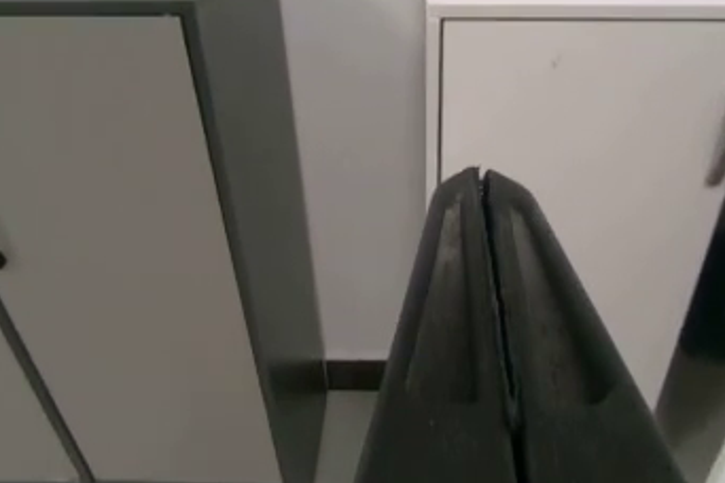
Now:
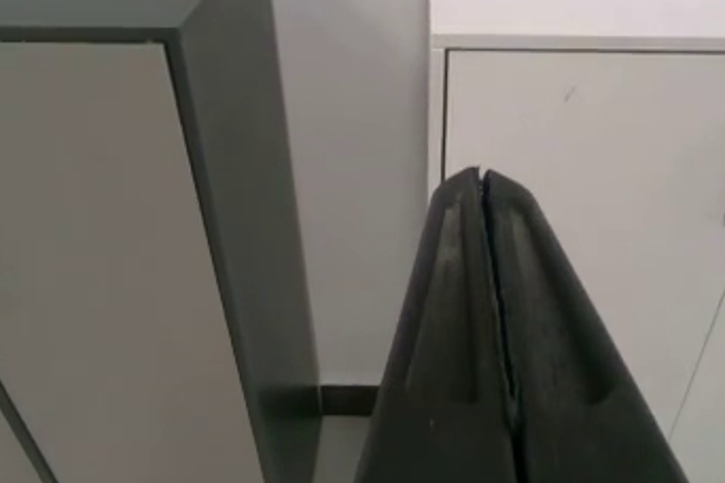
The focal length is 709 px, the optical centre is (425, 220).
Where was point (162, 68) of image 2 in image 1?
[178, 41]
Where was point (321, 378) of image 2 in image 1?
[326, 353]
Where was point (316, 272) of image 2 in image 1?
[321, 247]
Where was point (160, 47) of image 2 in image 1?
[176, 20]
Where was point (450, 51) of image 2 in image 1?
[445, 21]
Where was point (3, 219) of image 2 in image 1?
[29, 185]
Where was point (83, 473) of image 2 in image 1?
[101, 436]
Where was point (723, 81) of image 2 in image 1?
[699, 48]
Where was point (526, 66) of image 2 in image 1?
[515, 35]
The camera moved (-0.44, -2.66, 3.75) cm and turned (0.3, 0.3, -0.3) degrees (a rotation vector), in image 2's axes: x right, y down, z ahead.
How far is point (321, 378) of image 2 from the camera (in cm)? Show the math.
Match in image 1: (326, 353)
Lens distortion: small
Without the rotation = (326, 353) rotated by (-0.3, -0.3, 0.3) degrees = (321, 356)
Shift in y = 356 - 378 = -22 px
Pixels from centre = 356 - 220 = 136 px
Depth = (focal length · move down - pixels from centre · move ahead) / shift = (709 · (-2.66) - 136 · 3.75) / (-22) = (-1885.94 - 510) / (-22) = -2395.94 / (-22) = 108.9 cm
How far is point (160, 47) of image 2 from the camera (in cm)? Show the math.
Match in image 1: (176, 20)
Lens distortion: small
Without the rotation = (176, 20) rotated by (-0.3, -0.3, 0.3) degrees = (173, 22)
Shift in y = 22 - 47 = -25 px
Pixels from centre = 22 - 220 = -198 px
Depth = (focal length · move down - pixels from centre · move ahead) / shift = (709 · (-2.66) - (-198) · 3.75) / (-25) = (-1885.94 - (-742.5)) / (-25) = -1143.44 / (-25) = 45.7 cm
